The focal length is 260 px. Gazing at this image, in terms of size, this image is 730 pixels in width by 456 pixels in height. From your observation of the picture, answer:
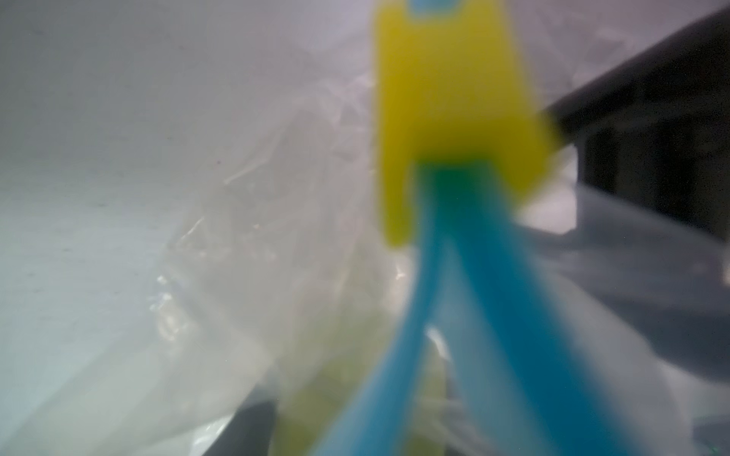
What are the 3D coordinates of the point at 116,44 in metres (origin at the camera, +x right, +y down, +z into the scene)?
(-0.069, -0.048, 0.073)

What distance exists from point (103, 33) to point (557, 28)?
0.516 ft

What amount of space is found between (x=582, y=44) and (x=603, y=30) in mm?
11

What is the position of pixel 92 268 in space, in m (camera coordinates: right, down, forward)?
(-0.092, 0.014, 0.087)

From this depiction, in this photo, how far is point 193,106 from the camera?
3.19 inches

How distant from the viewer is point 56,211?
0.080m

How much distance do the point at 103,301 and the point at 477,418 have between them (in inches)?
4.98

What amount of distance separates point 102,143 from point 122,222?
2.4 centimetres

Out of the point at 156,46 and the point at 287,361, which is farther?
the point at 287,361

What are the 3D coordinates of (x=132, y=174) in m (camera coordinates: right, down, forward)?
(-0.074, -0.015, 0.082)

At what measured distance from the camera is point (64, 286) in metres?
0.087

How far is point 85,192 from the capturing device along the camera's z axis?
0.081m

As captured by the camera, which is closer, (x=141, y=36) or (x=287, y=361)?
(x=141, y=36)

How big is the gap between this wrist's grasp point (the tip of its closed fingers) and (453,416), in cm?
3.4

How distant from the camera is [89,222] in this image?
3.28 inches

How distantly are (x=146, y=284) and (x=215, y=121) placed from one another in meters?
0.061

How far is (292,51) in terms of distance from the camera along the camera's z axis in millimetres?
83

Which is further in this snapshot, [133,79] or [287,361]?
[287,361]

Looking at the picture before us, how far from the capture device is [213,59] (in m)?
0.079

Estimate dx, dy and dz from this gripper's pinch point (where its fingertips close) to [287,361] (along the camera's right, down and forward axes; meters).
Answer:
(-0.028, -0.002, 0.003)

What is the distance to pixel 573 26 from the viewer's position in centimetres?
10.5

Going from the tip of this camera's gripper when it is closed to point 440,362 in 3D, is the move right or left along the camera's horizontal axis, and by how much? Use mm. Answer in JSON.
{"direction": "right", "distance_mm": 27}

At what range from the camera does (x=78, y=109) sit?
0.245 feet

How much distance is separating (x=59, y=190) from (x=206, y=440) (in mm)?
112
